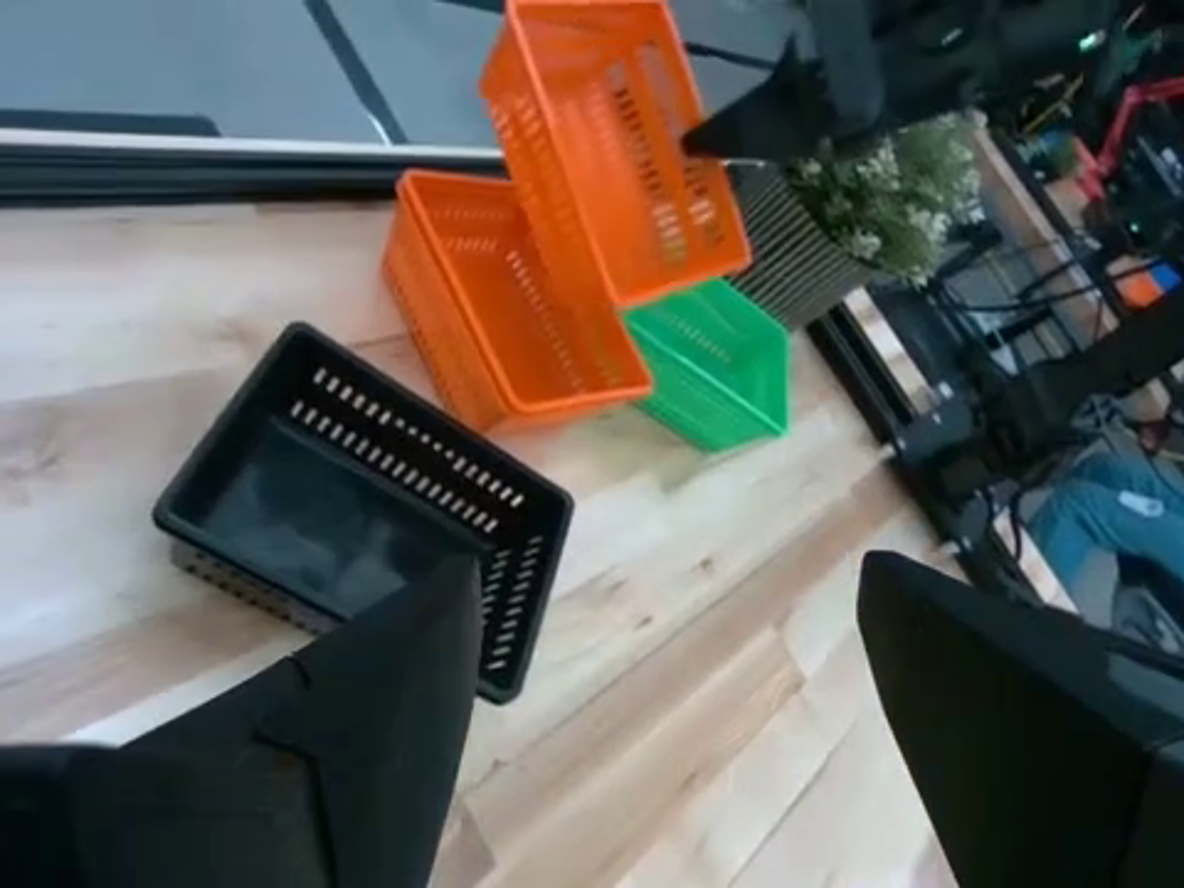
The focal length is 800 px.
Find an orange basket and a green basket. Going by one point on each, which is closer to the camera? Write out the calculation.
Orange basket: at (585, 82), depth ≈ 44.6 cm
Green basket: at (714, 344), depth ≈ 63.9 cm
Compare the depths: 44.6 < 63.9
Closer: orange basket
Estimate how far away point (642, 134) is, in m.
0.451
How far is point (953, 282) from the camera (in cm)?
304.6
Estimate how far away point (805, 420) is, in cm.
71.4
